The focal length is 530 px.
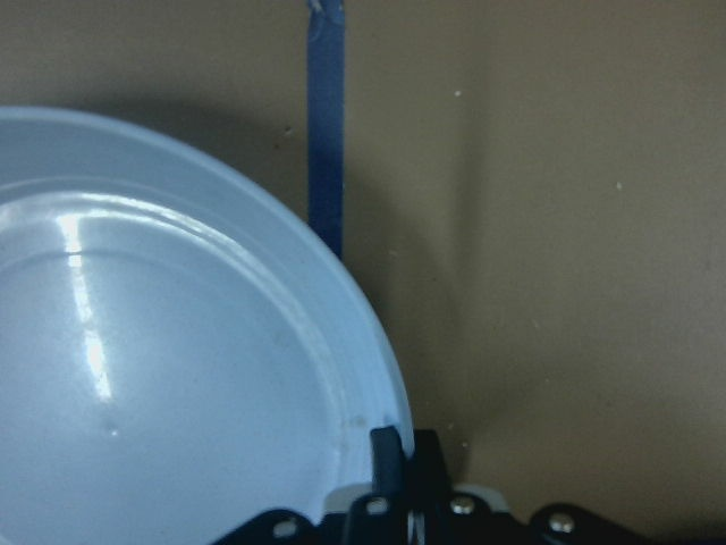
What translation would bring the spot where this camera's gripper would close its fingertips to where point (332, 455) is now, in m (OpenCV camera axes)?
(-0.022, 0.001, 0.011)

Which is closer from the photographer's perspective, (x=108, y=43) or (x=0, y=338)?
(x=108, y=43)

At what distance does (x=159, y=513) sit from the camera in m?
0.180

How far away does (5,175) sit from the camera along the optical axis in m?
0.146

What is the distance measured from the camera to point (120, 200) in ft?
0.497

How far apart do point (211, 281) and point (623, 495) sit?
14.8cm

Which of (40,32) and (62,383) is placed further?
(62,383)

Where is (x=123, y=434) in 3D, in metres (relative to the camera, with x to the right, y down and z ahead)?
(-0.079, 0.053, 0.173)

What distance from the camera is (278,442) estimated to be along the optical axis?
0.567 feet

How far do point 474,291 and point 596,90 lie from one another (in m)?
0.062

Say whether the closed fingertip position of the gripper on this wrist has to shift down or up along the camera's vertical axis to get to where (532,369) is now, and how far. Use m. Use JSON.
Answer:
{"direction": "up", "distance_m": 0.029}

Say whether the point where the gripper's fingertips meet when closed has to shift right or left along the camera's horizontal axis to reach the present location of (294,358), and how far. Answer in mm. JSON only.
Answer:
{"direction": "left", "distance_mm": 34}

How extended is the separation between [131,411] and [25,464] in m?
0.043

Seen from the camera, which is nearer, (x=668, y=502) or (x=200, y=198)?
(x=200, y=198)

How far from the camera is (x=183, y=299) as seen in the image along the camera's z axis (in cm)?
16.0

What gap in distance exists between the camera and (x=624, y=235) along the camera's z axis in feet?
0.482

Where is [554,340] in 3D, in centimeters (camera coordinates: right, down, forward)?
(5.6, 2.0, 15.6)

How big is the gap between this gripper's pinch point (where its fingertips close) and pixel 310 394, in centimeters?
3.6

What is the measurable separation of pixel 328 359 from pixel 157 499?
3.12 inches

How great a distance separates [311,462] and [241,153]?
10.1 centimetres

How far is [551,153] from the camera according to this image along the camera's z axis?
142mm

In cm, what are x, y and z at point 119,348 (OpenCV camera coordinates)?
(-7.6, 2.3, 16.4)

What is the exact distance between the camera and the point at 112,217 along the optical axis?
6.05 inches

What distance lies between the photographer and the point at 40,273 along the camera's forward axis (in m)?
0.157

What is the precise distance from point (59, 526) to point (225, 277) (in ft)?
0.360
